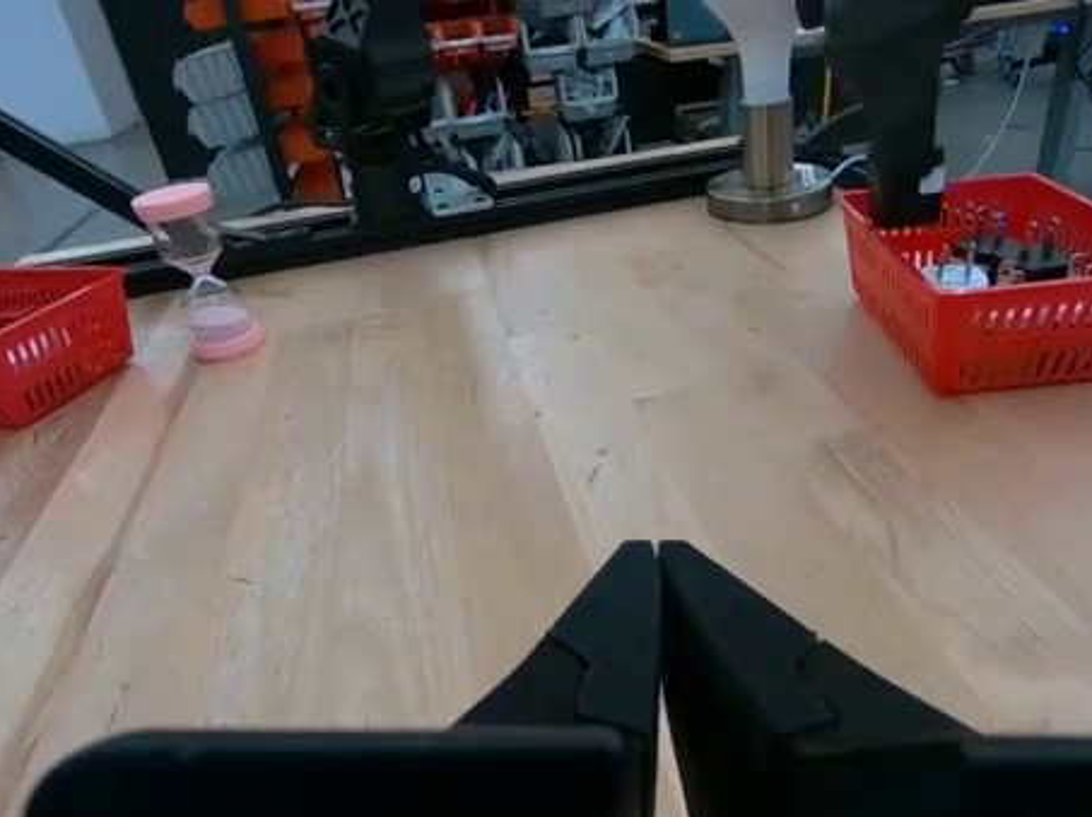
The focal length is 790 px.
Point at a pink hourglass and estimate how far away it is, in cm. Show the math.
Location: (174, 208)
Edge pixels: (168, 187), (232, 359)
Size in the image = sqrt((232 - 168)^2 + (359 - 187)^2) = 184 px
Physical size ≈ 10.4 cm
Depth = focal length * physical size / size in the image = 790 * 10.4 / 184 = 44.7 cm
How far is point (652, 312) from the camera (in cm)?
47.5
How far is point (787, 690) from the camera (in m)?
0.064
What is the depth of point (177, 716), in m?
0.250
